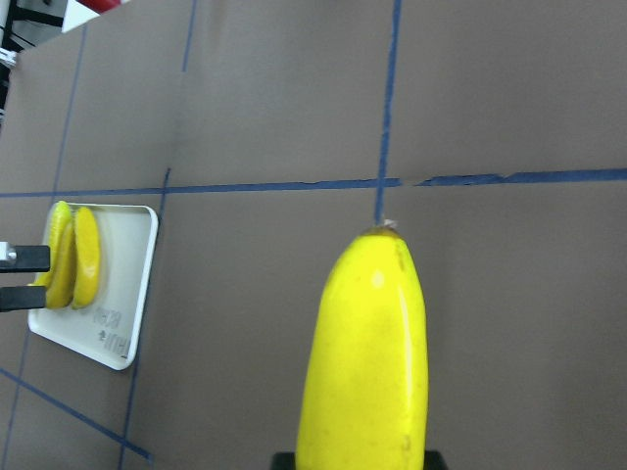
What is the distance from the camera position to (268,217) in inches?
23.95

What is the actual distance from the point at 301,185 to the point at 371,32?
206mm

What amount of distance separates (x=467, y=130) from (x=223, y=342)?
41.0 centimetres

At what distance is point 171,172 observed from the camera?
777 millimetres

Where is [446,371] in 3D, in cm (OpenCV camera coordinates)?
(12.3, 12.9, 42.3)

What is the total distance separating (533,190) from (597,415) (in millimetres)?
189

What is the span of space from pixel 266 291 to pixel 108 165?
54.7cm

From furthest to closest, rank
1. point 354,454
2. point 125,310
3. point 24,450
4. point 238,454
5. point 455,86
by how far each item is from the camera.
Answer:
point 24,450
point 125,310
point 238,454
point 455,86
point 354,454

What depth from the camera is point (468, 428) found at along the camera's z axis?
40.1 centimetres

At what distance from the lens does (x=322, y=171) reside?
22.17 inches

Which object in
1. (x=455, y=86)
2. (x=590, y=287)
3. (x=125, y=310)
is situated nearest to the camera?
(x=590, y=287)

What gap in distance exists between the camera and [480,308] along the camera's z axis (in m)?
0.414

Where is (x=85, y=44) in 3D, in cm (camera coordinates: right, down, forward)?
(-57.2, -47.3, 112.9)

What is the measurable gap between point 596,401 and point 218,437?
44.3 centimetres

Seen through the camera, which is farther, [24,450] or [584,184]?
[24,450]

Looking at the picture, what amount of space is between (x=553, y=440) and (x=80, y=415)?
786mm

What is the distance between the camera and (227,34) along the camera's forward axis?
29.44 inches

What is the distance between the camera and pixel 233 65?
72.1 centimetres

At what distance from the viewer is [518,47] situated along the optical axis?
1.431 feet

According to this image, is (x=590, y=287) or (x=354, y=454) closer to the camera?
(x=354, y=454)

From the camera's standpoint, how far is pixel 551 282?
1.252 ft

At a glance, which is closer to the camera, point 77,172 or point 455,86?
point 455,86

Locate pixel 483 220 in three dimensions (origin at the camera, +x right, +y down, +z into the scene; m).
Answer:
(0.159, -0.012, 0.427)
